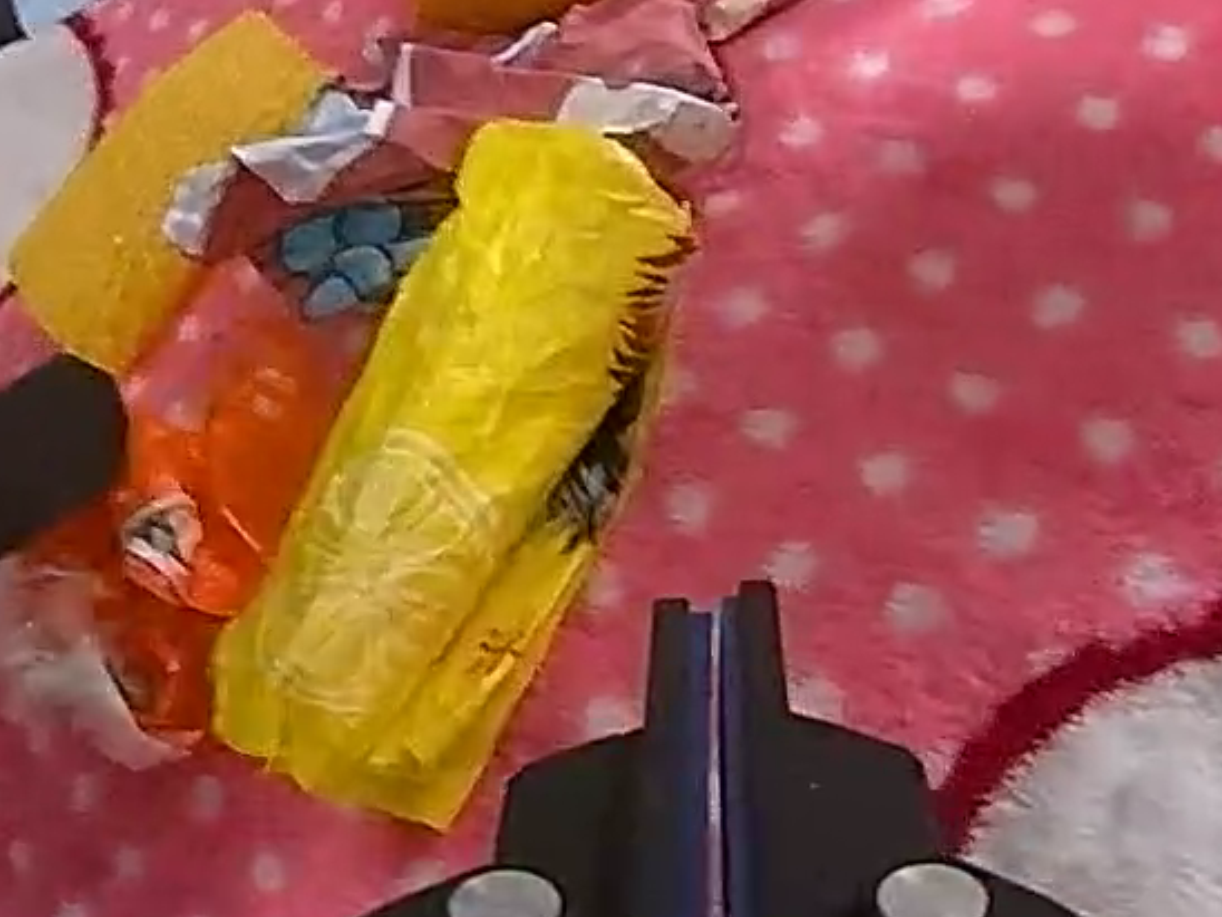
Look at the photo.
How much length does the yellow plastic wrapper near (478, 456) have? Tell me briefly.
=> About 9.0 cm, I think.
Quick check: width of the yellow plastic wrapper near (478, 456)? Tell me briefly.
=> Roughly 3.8 cm.
How far is the yellow plastic wrapper near (478, 456) from where the picture was taken? Tell me briefly.
=> About 16.5 cm.
